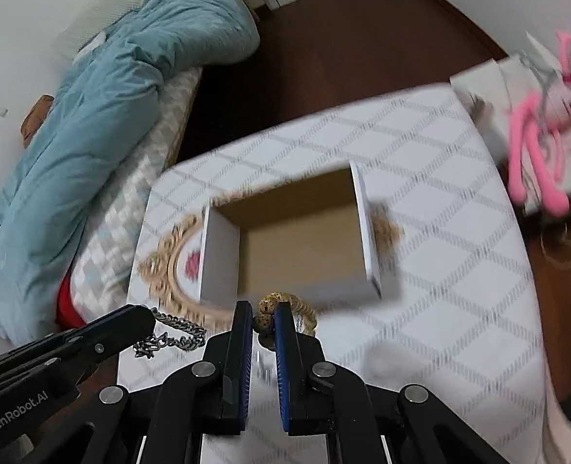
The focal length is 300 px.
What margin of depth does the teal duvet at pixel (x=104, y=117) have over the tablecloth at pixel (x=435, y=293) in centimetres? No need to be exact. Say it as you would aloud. twenty-five centimetres
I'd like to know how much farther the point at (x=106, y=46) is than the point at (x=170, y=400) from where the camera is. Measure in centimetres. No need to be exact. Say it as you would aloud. one hundred twenty-seven centimetres
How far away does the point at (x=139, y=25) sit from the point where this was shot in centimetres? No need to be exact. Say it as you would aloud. ninety-seven centimetres
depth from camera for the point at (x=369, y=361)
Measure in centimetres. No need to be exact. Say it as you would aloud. twenty-seven centimetres
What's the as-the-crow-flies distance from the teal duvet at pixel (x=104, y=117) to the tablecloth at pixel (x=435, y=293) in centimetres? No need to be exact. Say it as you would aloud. sixty-six centimetres
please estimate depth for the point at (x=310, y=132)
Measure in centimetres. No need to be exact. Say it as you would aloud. forty-three centimetres
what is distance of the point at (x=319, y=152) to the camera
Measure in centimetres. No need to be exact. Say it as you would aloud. forty-one centimetres
